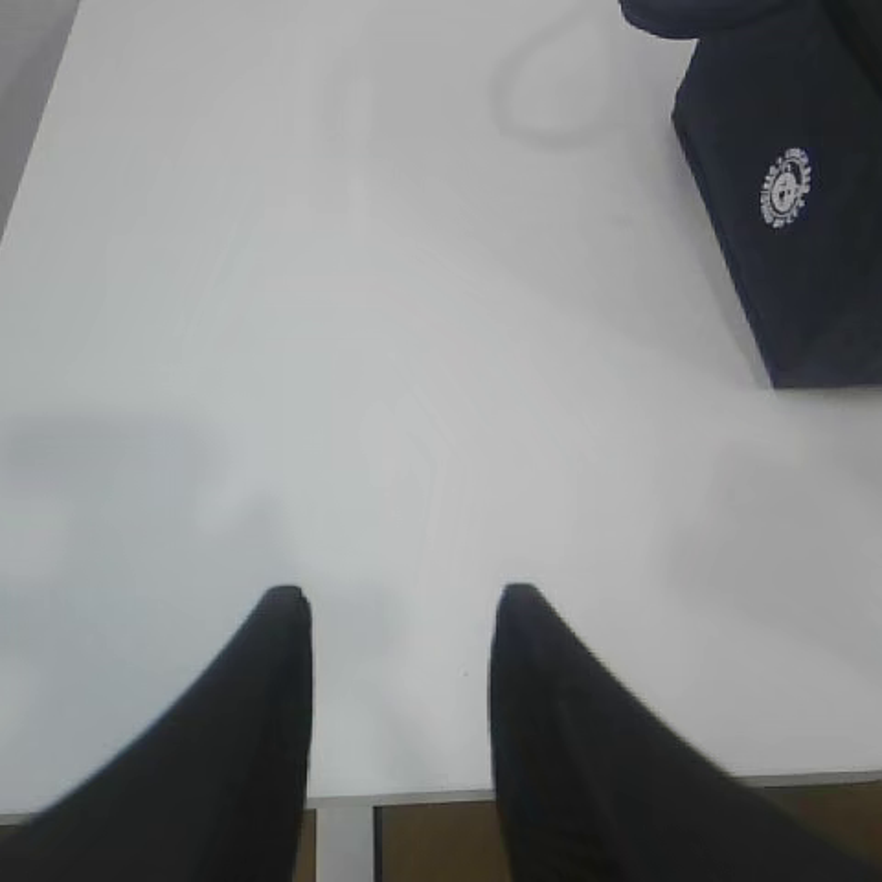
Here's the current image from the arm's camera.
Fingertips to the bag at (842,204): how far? 33.0 cm
